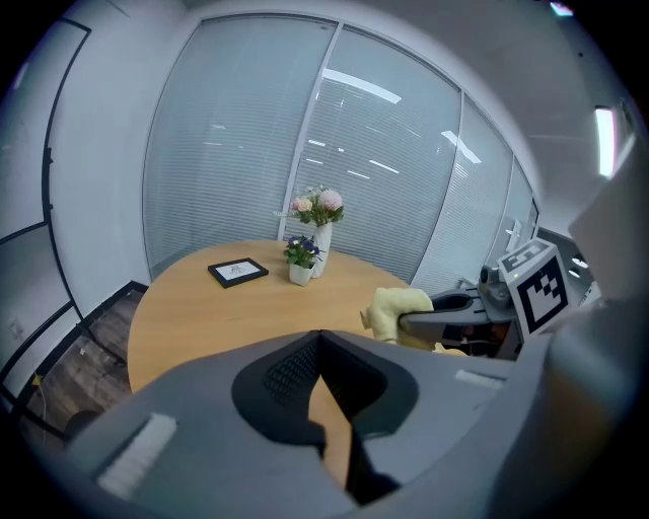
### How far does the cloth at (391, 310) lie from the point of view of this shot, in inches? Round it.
7

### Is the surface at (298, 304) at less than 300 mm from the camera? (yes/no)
No.

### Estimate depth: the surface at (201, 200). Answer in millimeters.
735

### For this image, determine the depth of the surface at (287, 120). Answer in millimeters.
661

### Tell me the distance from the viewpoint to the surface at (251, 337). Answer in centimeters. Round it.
25

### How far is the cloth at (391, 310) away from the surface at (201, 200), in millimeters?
1056

